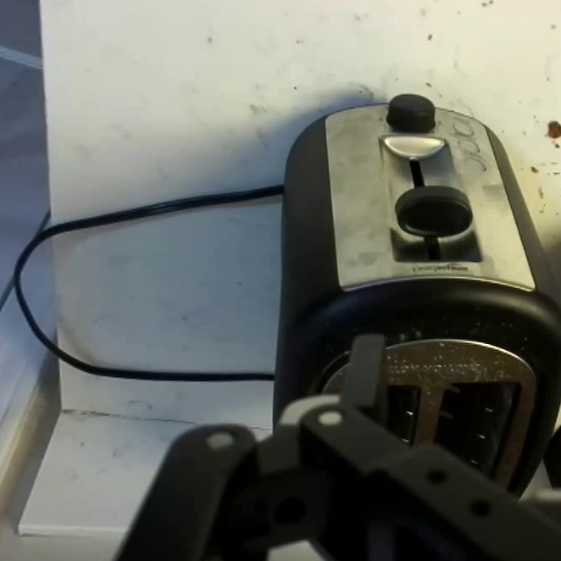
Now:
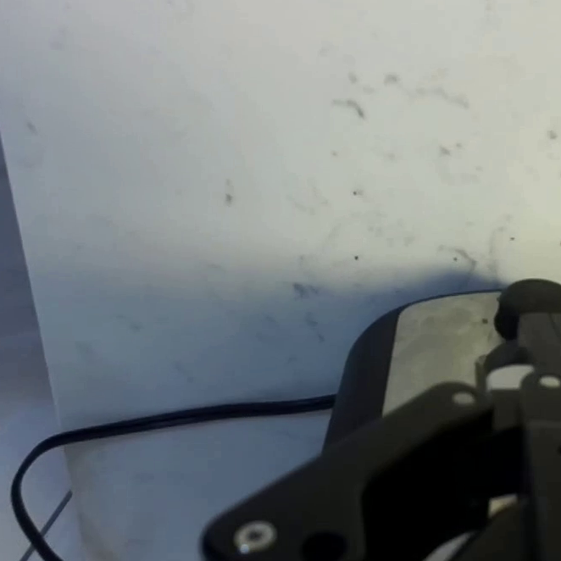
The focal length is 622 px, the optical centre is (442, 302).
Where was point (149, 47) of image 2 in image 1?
out of view
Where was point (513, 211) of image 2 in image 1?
[398, 60]
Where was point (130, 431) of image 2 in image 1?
[114, 219]
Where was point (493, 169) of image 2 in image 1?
[387, 31]
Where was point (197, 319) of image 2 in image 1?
[176, 129]
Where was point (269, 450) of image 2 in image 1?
[221, 234]
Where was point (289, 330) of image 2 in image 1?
[244, 140]
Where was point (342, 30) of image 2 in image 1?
out of view
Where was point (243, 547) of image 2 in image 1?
on the gripper
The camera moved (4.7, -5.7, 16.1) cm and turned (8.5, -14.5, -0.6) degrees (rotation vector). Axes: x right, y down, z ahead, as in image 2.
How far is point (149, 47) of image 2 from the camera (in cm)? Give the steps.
Same point in image 1: out of view, so can't triangulate
Estimated depth ≈ 21.7 cm
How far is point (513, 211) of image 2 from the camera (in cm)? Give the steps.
Same point in image 1: (398, 60)
Lens distortion: small
With the camera's turn undone = (398, 60) rotated by (-8.5, 14.5, 0.6) degrees = (557, 159)
Parallax in y = 159 - 211 = -52 px
Pixels from centre = 159 - 302 = -143 px
Depth = (focal length * move down - pixels from centre * move ahead) / parallax = (622 * (-5.7) - (-143) * 16.1) / (-52) = (-3545.4 - (-2302.3)) / (-52) = -1243.1 / (-52) = 23.9 cm
